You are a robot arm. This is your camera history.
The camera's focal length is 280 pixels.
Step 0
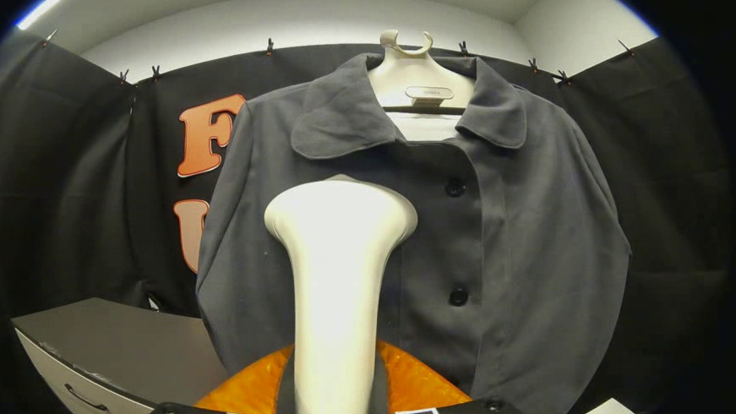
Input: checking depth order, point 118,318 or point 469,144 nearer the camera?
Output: point 469,144
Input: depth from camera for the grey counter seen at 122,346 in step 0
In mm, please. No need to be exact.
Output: 257
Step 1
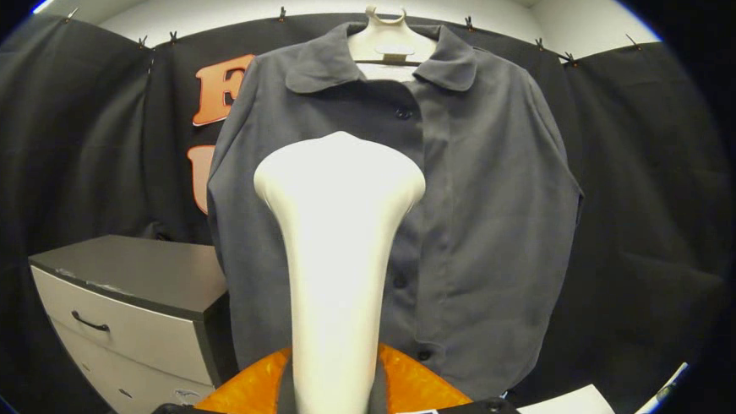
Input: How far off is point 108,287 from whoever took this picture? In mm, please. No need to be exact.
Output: 261
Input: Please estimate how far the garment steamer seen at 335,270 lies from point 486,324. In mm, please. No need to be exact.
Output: 266
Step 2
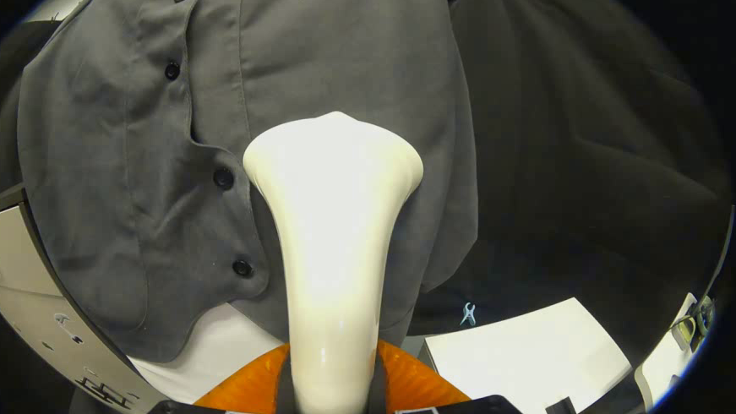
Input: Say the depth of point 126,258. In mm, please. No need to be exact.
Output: 172
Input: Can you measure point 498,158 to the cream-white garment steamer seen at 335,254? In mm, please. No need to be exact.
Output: 952
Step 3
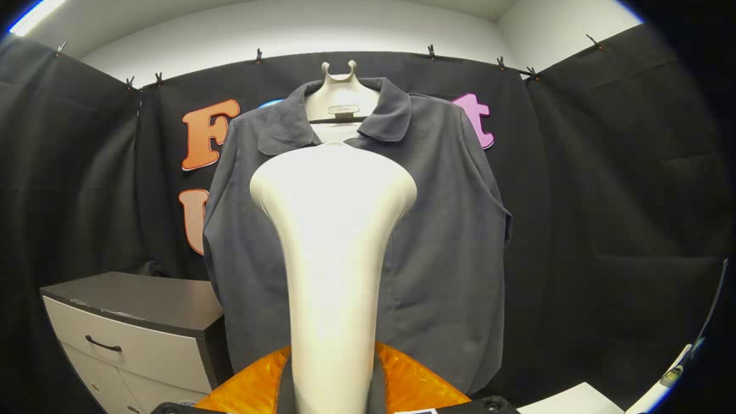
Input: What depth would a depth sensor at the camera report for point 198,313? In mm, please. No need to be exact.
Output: 388
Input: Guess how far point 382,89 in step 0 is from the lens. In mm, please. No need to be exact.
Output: 282
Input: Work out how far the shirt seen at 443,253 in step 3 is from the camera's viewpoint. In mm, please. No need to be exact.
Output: 379
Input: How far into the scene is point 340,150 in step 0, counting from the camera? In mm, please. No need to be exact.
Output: 228
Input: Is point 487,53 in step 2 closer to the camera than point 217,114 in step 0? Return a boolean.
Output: true
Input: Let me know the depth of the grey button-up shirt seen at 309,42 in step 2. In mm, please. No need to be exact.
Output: 160
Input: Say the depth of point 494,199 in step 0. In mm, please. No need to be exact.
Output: 235
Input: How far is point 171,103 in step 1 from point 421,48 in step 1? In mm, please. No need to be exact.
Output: 1220
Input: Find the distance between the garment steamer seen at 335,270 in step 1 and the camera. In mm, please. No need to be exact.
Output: 108
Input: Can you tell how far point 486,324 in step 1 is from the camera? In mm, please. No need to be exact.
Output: 281
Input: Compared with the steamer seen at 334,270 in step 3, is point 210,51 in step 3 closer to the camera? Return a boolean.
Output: false
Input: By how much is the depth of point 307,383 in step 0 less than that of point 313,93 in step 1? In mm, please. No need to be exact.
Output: 215
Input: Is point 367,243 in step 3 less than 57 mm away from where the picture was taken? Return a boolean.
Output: false
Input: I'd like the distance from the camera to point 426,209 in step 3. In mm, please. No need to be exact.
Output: 393
